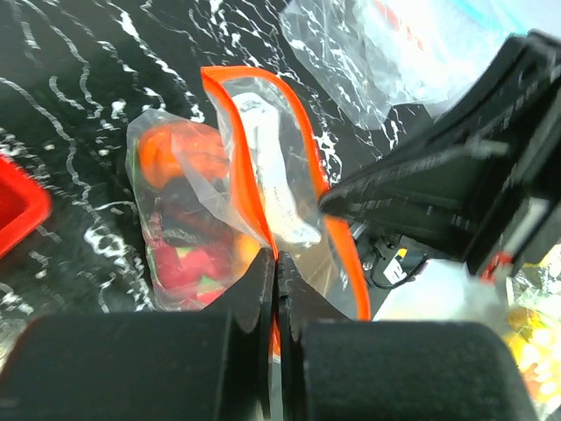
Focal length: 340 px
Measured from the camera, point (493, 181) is fifteen centimetres away.
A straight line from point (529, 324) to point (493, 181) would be sixty-seven centimetres long.
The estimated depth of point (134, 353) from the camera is three centimetres.
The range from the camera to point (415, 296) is fifty-nine centimetres.
